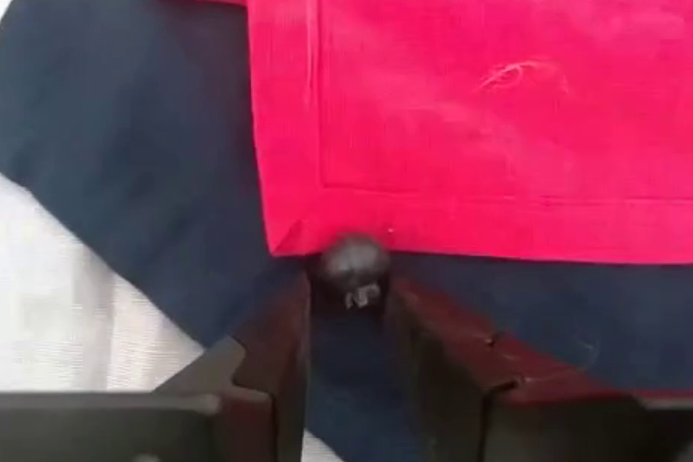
1. Turning the image 90 degrees clockwise, in which half would the red cloth @ column 517, row 79 land, top or bottom?
bottom
2. Turning the photo upside down by spinning it 180 degrees, on which side would the red cloth @ column 517, row 79 appear, right or left?
left
